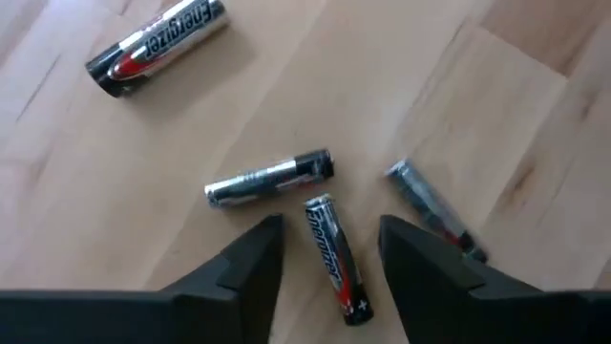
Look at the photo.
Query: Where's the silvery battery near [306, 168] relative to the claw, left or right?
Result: Left
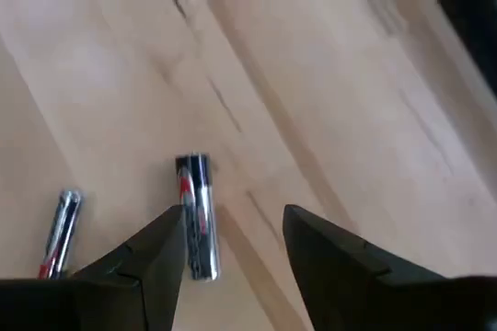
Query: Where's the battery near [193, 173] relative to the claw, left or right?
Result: Left
